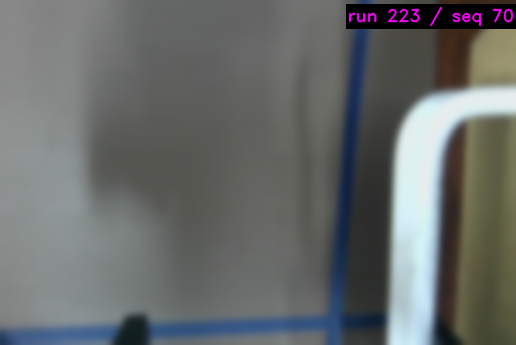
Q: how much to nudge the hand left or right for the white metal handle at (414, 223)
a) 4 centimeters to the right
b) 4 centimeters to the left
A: a
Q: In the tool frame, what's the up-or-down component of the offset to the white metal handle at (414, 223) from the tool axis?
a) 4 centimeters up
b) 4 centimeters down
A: a
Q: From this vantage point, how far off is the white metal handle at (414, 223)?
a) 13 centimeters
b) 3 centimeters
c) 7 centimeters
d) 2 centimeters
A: a
